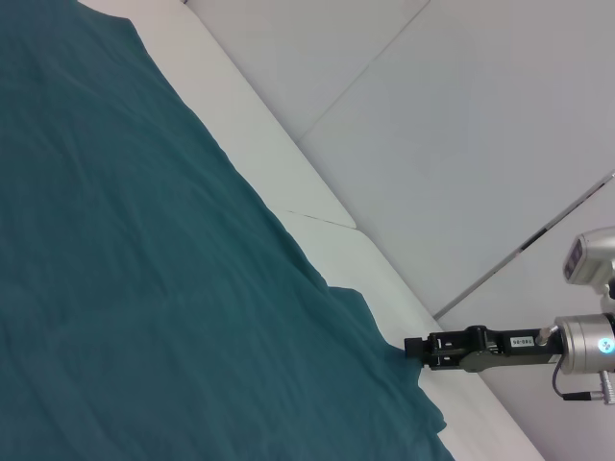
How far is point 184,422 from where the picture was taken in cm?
32.4

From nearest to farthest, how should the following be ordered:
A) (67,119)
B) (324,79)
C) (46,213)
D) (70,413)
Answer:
(70,413) → (46,213) → (67,119) → (324,79)

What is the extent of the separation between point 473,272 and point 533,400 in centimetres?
18.4

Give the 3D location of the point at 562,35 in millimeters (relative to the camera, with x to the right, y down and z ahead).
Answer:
(343, -262, 775)

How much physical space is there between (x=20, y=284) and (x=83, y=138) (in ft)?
0.621

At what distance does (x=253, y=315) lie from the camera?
461 millimetres

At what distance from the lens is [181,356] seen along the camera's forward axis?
36.1cm

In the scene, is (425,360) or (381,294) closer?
(425,360)

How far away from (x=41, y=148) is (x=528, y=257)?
61.8 centimetres

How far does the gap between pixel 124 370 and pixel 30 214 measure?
113mm

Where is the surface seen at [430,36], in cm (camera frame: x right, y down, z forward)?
(19.1, -29.3, 86.7)

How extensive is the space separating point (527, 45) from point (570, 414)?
0.489 meters

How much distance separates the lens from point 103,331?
327 mm

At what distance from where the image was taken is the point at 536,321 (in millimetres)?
779

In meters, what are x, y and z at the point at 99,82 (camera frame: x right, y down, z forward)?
(-0.192, -0.146, 0.562)

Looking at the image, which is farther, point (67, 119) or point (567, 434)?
point (567, 434)

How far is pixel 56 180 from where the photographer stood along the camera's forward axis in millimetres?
399

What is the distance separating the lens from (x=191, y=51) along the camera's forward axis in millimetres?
893

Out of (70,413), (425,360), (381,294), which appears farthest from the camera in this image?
(381,294)

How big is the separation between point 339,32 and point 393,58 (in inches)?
4.24

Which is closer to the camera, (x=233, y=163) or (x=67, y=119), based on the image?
(x=67, y=119)

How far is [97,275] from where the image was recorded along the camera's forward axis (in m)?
0.358

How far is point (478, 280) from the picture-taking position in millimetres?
821
